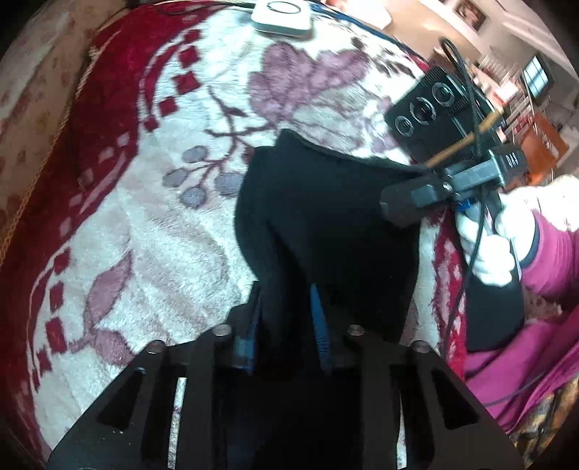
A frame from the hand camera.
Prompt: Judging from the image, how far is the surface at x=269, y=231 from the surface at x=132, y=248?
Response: 9.4cm

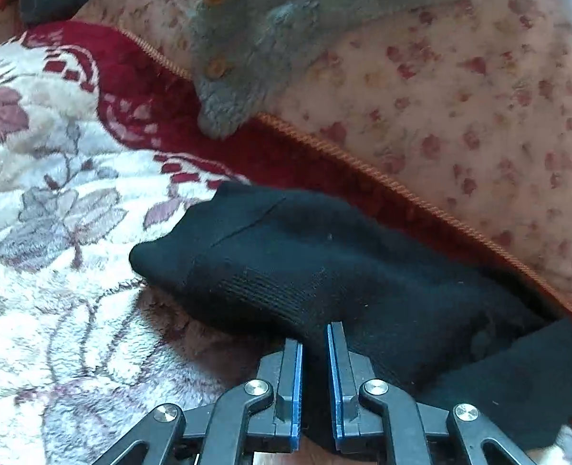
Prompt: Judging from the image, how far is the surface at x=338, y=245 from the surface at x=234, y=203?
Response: 6.7cm

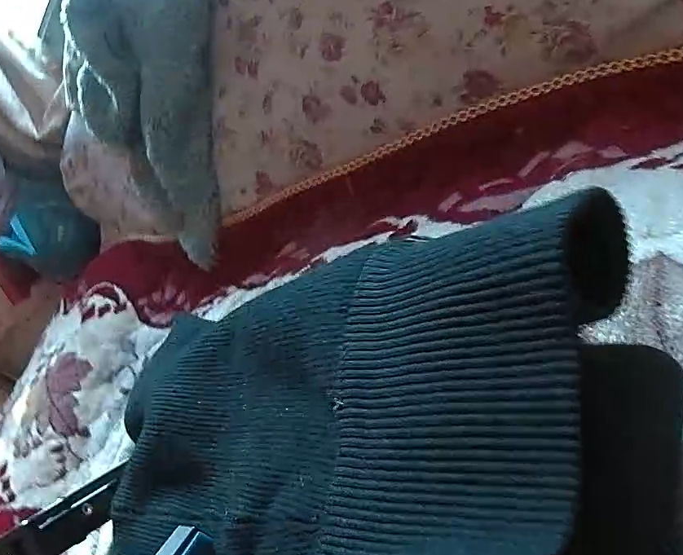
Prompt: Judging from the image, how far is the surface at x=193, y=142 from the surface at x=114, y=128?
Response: 16.8cm

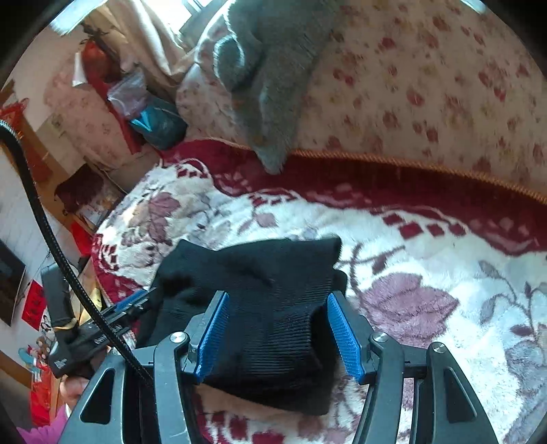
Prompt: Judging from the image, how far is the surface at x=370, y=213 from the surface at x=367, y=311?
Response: 14.0cm

